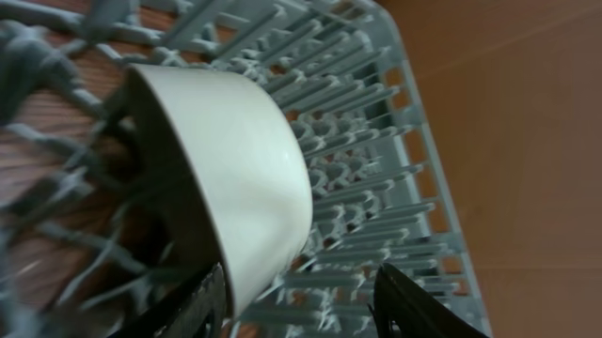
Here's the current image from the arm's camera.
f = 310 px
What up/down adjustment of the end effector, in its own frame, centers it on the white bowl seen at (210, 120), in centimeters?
4.1 cm up

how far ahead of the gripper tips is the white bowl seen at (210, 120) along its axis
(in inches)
1.4 in

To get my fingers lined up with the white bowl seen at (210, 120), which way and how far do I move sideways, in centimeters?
3.2 cm to the left

